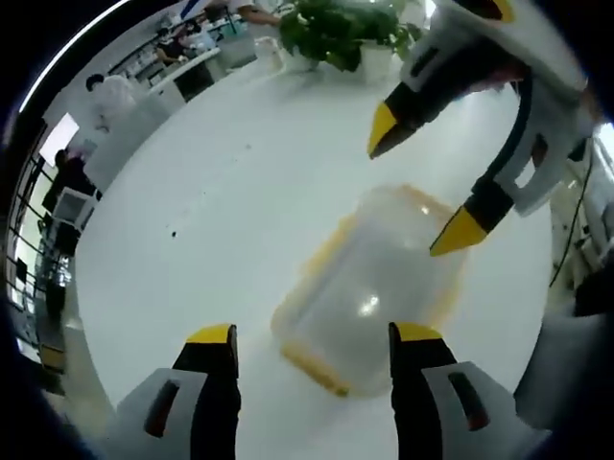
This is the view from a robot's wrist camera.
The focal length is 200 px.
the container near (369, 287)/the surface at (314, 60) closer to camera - the container near (369, 287)
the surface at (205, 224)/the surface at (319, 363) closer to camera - the surface at (319, 363)
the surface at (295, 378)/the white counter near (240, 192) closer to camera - the surface at (295, 378)
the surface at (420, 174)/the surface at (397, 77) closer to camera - the surface at (420, 174)
